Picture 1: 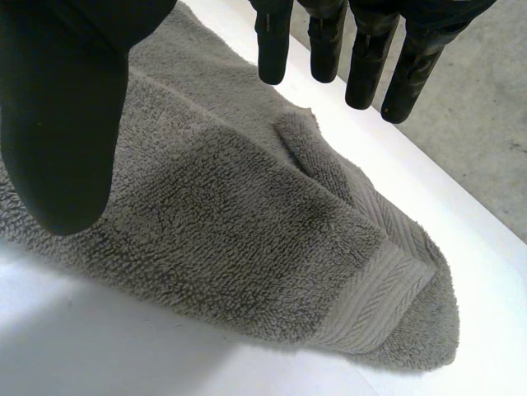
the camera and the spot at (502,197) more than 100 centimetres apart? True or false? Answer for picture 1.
False.
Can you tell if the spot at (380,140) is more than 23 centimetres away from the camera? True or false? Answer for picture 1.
True.
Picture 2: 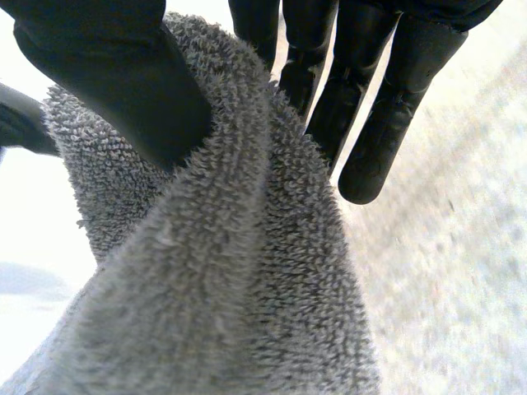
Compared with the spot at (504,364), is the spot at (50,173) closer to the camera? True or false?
False.
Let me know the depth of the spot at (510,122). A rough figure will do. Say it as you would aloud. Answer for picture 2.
Fifty-six centimetres.
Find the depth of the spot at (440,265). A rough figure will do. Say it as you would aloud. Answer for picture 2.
Fifty-seven centimetres.
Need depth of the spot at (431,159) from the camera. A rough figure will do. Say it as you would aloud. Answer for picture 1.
Sixty-three centimetres.
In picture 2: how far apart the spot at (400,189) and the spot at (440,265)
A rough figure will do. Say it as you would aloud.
Sixteen centimetres.
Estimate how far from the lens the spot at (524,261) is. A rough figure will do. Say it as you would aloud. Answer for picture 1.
Fifty-two centimetres.
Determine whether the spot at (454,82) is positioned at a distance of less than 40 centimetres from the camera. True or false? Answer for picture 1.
False.
